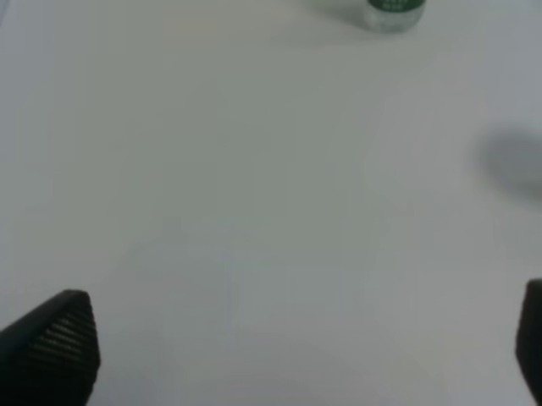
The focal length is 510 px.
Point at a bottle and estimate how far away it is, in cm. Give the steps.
Position in the image: (386, 16)
Edge pixels: (364, 16), (420, 16)
Size in the image = 420 − 364 = 56 px
Real size ≈ 5.3 cm
Depth = focal length × real size / size in the image = 510 × 5.3 / 56 = 48.3 cm
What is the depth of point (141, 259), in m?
0.359
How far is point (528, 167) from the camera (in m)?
0.398
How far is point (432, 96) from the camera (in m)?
0.451
